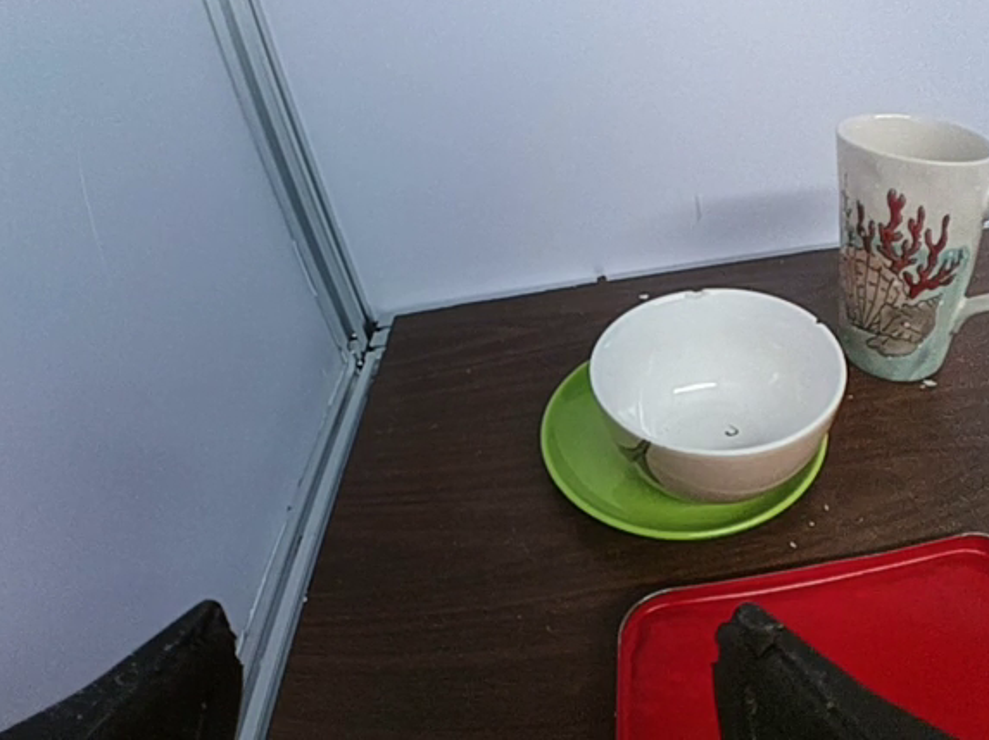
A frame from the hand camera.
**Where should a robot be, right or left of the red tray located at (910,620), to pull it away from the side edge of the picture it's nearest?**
left

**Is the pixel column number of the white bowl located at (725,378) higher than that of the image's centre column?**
yes

